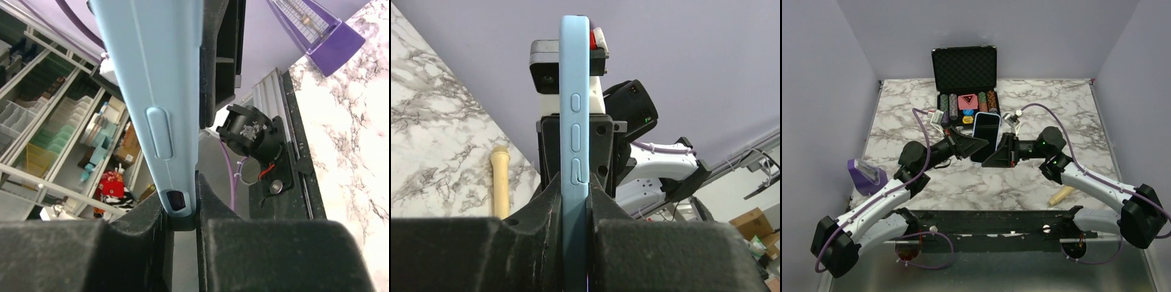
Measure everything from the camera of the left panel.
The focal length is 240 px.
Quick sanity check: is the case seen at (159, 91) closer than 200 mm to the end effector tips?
yes
